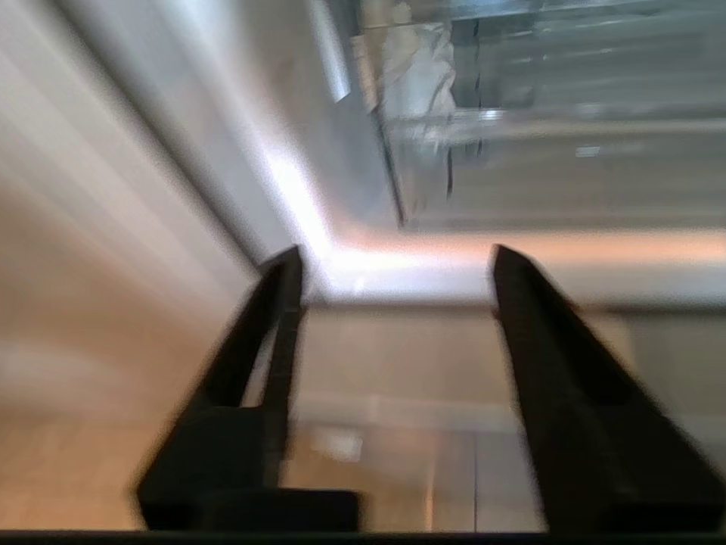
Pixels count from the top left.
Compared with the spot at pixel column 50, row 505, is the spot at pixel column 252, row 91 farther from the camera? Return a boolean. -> false
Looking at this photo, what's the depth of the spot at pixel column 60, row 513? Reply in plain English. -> About 103.9 cm.
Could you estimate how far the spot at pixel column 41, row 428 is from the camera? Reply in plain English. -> Approximately 114.5 cm.
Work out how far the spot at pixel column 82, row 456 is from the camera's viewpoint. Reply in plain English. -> 109.4 cm or so.
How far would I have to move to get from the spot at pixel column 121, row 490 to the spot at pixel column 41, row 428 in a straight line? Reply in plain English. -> Straight line: 28.9 cm.
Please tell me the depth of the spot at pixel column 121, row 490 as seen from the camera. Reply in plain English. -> 103.4 cm.
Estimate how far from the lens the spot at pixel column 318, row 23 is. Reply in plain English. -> Depth: 16.9 cm.
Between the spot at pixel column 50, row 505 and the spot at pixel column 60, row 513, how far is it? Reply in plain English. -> Looks like 3.6 cm.
